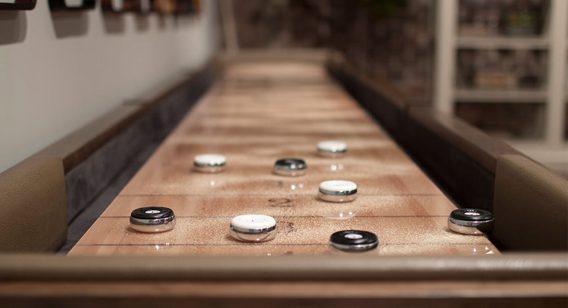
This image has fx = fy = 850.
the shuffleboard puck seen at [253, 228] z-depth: 1.079 m
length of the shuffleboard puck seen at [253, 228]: 0.058 m
